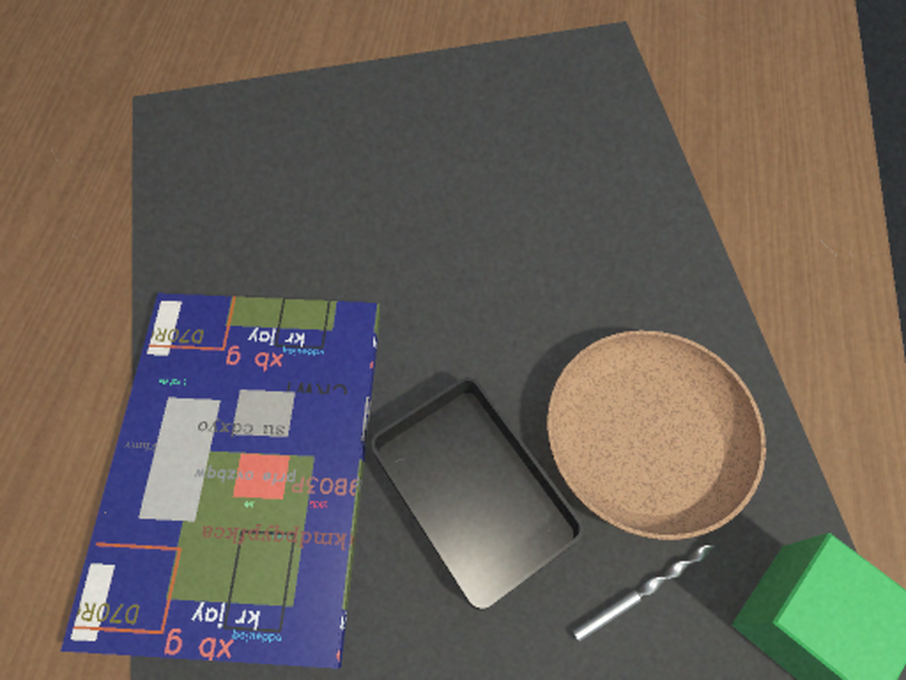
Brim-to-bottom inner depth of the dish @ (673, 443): 0.017 m
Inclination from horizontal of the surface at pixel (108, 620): 0°
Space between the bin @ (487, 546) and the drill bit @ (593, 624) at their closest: 0.029 m
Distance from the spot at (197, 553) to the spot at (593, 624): 0.184 m
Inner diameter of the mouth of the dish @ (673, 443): 0.100 m
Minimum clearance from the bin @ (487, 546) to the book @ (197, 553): 0.005 m
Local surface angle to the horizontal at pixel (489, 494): 0°
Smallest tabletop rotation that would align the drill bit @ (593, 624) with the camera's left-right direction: 30°
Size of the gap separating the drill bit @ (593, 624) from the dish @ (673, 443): 0.009 m
